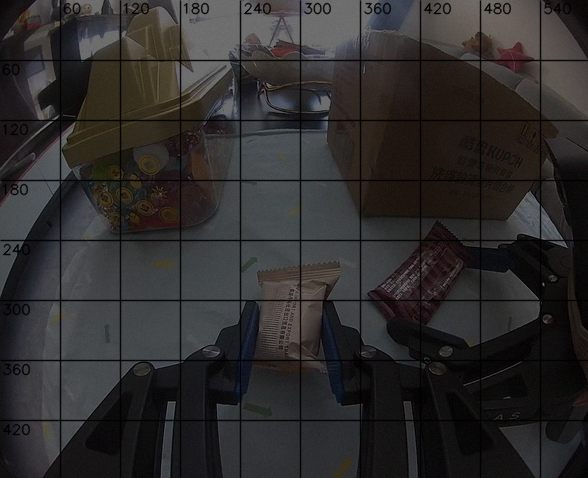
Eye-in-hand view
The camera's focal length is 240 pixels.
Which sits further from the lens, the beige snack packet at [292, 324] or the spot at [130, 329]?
the spot at [130, 329]
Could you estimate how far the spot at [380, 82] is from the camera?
12.3 centimeters
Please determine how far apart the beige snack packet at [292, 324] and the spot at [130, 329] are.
11.2 centimeters
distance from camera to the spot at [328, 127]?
26.8 centimeters
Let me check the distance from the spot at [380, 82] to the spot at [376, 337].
16.3 centimeters
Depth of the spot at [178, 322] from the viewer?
13.0 centimeters
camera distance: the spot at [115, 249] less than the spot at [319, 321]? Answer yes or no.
no
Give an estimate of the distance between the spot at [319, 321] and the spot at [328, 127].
24.2 centimeters
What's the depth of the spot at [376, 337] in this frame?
12.9 centimeters
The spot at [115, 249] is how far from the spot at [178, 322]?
9.9 centimeters
